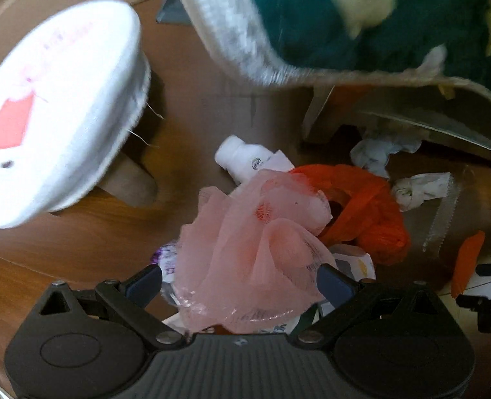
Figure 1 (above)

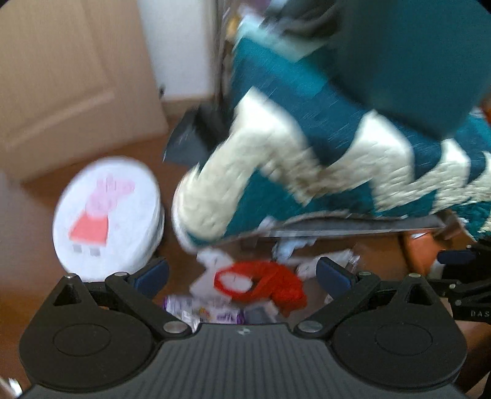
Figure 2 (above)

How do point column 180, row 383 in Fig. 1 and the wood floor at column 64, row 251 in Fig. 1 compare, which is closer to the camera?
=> Point column 180, row 383 in Fig. 1
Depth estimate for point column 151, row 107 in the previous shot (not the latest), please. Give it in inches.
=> 12.9 inches
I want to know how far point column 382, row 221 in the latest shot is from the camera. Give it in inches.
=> 18.9 inches
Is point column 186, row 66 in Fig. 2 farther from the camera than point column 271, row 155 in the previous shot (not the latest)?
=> Yes
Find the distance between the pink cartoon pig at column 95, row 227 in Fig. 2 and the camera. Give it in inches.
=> 15.7 inches
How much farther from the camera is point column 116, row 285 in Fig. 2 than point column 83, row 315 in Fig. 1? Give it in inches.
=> 0.8 inches
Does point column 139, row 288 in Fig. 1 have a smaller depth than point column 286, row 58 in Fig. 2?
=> Yes
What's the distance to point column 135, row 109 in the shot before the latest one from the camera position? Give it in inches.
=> 7.4 inches
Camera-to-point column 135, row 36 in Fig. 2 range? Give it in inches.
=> 16.8 inches
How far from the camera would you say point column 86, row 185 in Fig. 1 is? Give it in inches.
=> 7.0 inches
